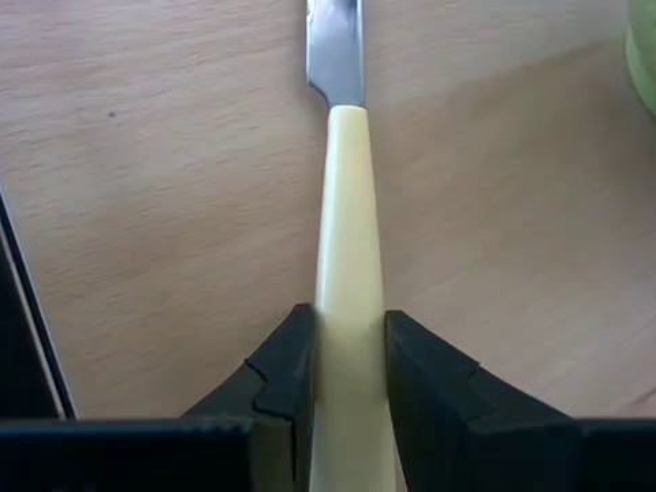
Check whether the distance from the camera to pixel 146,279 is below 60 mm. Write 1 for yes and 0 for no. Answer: 0
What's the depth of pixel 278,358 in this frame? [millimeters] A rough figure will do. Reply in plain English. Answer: Around 77 mm.
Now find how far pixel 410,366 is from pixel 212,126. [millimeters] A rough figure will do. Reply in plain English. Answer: Somewhere around 77 mm.
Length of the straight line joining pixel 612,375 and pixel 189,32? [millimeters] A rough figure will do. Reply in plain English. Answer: Around 150 mm.
